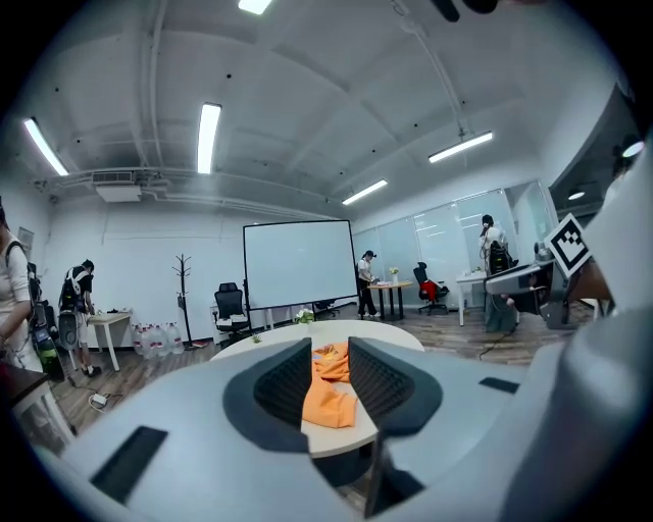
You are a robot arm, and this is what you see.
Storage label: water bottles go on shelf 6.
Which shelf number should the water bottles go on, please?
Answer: The water bottles should go on shelf 6.
Could you tell me how far apart the projector screen at x=298, y=264 and the office chair at x=232, y=307 really are? Reply in plain English.
Answer: About 1.92 m, straight-line.
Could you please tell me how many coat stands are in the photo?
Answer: There is one coat stand.
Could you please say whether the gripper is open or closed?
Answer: It is open.
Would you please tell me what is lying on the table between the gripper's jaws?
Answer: An orange cloth.
